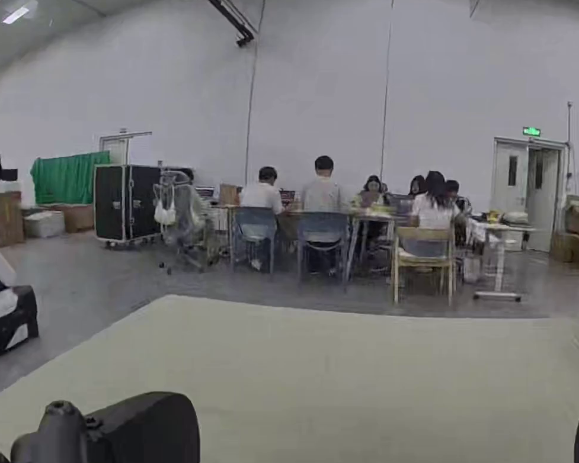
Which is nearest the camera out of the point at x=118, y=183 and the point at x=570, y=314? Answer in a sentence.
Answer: In the comparison between the point at x=118, y=183 and the point at x=570, y=314, the closer to the camera is the point at x=570, y=314.
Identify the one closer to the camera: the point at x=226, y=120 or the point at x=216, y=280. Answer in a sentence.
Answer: Of the two, the point at x=226, y=120 and the point at x=216, y=280, the one nearest the camera is the point at x=216, y=280.
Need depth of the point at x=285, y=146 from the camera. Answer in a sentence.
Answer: The distance from the camera to the point at x=285, y=146 is 6.18 metres.
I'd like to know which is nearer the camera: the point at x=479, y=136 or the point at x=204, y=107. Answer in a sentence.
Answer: Comparing the point at x=479, y=136 and the point at x=204, y=107, the smaller distance from the camera belongs to the point at x=479, y=136.
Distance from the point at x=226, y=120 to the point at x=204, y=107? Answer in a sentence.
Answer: Going straight from the point at x=204, y=107 to the point at x=226, y=120 covers 0.61 metres.
